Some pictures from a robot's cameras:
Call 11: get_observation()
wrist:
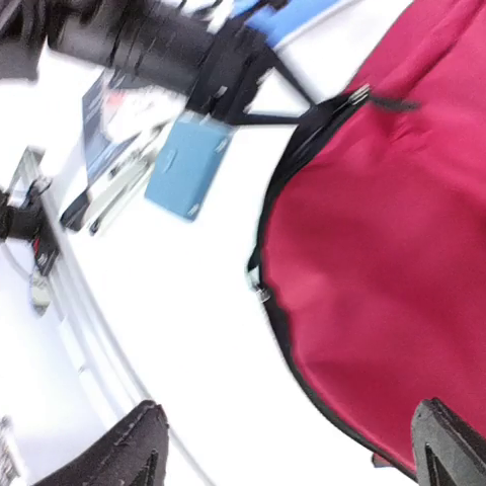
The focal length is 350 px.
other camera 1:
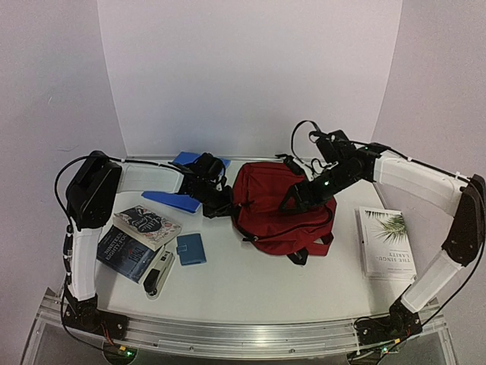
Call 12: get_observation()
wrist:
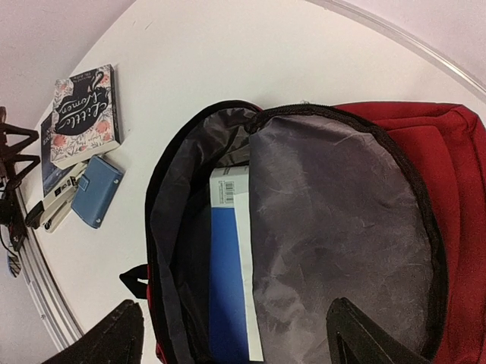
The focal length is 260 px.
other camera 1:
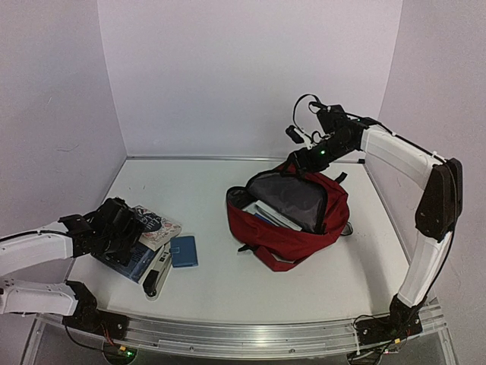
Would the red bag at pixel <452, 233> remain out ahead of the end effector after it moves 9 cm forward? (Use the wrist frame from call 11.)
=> yep
